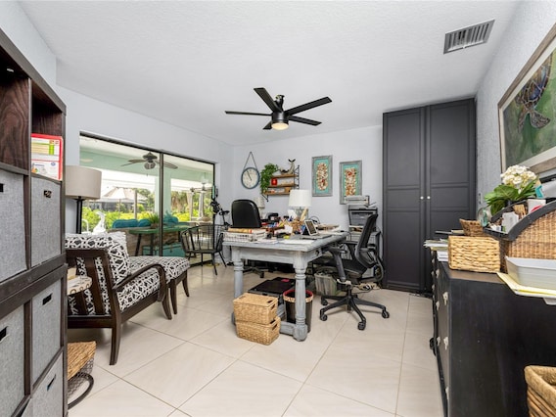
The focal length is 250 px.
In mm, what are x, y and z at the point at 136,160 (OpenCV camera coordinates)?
(-2358, -808, 4154)

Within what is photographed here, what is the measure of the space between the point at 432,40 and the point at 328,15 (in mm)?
1012

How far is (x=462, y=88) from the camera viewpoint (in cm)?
300

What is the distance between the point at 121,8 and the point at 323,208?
12.9 feet

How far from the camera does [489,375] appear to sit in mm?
994

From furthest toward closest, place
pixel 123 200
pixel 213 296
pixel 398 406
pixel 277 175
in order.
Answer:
pixel 277 175 > pixel 123 200 > pixel 213 296 > pixel 398 406

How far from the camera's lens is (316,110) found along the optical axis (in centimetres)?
378

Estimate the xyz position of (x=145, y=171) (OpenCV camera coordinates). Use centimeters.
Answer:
(-227, -63, 427)

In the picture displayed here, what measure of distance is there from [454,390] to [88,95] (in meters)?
4.55

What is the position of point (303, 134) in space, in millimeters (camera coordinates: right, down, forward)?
(526, -1491, 4982)

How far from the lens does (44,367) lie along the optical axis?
1002mm

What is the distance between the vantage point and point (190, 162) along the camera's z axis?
16.5 ft

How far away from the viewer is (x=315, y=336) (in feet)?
7.35

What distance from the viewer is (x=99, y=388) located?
1.61m

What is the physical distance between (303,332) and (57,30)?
3.31 metres

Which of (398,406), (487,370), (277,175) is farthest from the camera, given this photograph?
(277,175)

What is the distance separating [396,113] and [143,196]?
13.9 ft

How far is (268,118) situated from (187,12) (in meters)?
2.28

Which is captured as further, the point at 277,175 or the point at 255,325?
the point at 277,175

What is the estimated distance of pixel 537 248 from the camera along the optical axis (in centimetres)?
95

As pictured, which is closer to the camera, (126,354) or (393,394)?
(393,394)

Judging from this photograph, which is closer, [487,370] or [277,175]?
[487,370]

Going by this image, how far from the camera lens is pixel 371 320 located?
2.54 m
